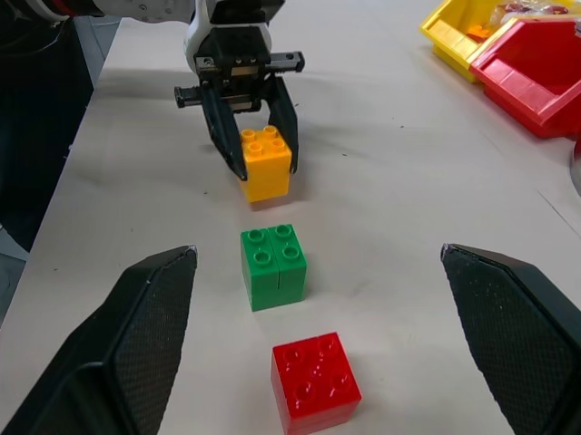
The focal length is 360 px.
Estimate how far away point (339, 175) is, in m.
0.29
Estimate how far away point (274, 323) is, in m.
0.20
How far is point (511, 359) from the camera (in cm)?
7.2
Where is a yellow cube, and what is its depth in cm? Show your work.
Location: (265, 149)
Edges: (265, 199), (267, 126)
Size in the image = √((267 - 265)² + (199 - 126)²) = 73 px
Actual size ≈ 5.0 cm
Distance from the camera = focal length × actual size / size in the image = 360 × 5.0 / 73 = 24.7 cm
